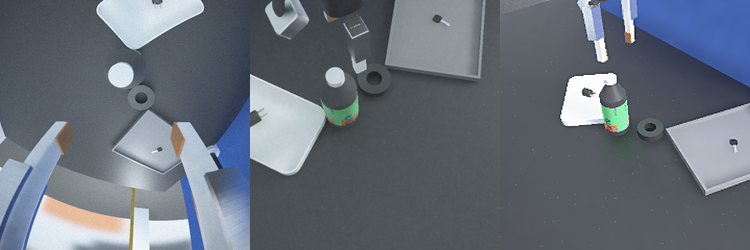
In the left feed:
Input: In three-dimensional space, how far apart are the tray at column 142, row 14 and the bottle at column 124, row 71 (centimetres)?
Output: They're about 20.3 cm apart.
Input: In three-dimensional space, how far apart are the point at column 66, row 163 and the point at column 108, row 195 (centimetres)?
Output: They're about 222.5 cm apart.
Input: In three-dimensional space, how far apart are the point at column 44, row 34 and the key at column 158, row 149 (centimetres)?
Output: They're about 52.1 cm apart.
